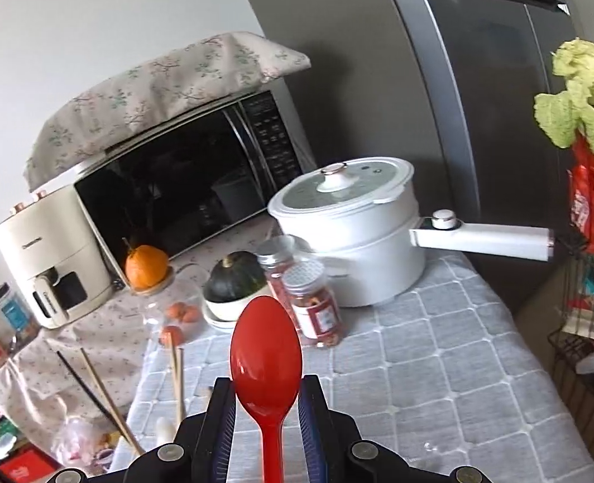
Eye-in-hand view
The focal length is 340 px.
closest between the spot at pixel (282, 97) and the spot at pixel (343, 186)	the spot at pixel (343, 186)
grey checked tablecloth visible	1
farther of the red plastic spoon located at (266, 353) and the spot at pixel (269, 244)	the spot at pixel (269, 244)
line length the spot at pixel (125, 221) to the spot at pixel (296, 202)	34 cm
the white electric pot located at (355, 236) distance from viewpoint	45 cm
